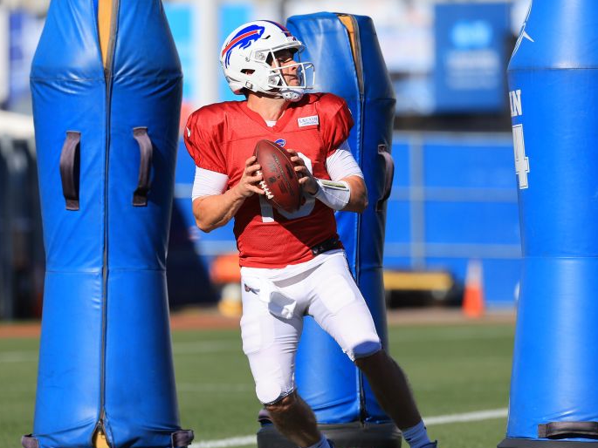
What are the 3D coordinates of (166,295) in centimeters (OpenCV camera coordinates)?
(-52, 28, 1268)

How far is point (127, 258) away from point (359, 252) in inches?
136

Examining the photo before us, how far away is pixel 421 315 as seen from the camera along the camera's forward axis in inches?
2252

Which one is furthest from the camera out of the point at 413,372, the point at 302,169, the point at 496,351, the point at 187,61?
the point at 187,61

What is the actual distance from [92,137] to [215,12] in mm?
47561

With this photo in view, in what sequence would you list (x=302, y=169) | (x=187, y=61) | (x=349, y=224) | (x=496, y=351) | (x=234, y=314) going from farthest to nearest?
(x=187, y=61) → (x=234, y=314) → (x=496, y=351) → (x=349, y=224) → (x=302, y=169)

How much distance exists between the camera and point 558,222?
1259 cm

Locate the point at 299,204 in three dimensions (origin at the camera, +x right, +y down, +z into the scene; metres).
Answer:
(0.00, -0.07, 11.88)

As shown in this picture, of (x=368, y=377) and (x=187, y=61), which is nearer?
(x=368, y=377)

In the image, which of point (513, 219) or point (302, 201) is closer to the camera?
point (302, 201)

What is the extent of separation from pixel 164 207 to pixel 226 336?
99.4ft

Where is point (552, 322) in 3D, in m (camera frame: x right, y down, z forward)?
(0.98, 0.38, 12.60)

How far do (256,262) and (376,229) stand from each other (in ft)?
10.3

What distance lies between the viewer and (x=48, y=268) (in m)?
12.3

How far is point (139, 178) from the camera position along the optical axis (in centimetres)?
1216

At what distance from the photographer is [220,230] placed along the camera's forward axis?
5873 centimetres

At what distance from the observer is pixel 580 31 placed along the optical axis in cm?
1254

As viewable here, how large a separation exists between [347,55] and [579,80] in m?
3.07

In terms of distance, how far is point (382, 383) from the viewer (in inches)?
514

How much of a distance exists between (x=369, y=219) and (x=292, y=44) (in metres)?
3.04

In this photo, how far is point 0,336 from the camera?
43687 millimetres

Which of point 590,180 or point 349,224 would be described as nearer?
point 590,180

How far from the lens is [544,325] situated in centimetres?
1264
